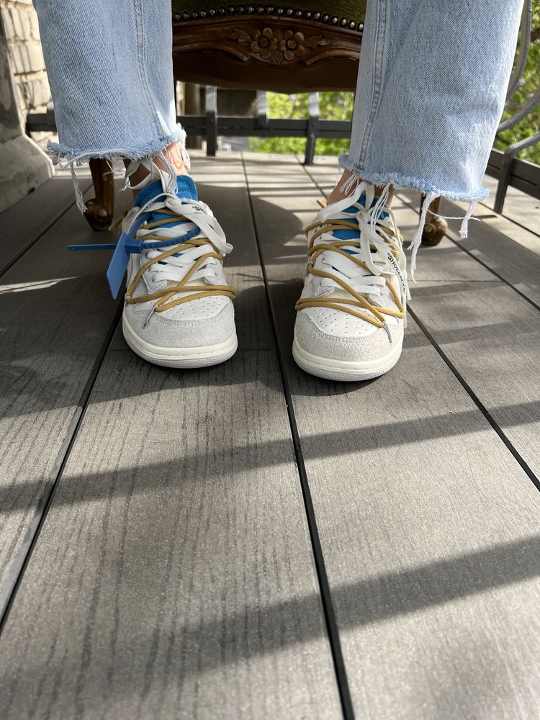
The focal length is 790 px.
How long does the pair of white sneakers at 204,297 measure from end to end, in cm? Return JSON.
=> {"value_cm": 28.7}
The carved floral motif at 277,44 — real length, in cm? Return JSON.
=> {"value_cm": 14.7}
In the actual world, the carved floral motif at 277,44 is how far from the sneaker outsole at 179,353, in cm? Return JSON.
=> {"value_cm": 61.8}
what is distance of the carved floral motif at 277,44 to the camera
Report lengths in cm. Return JSON.
=> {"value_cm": 117.1}
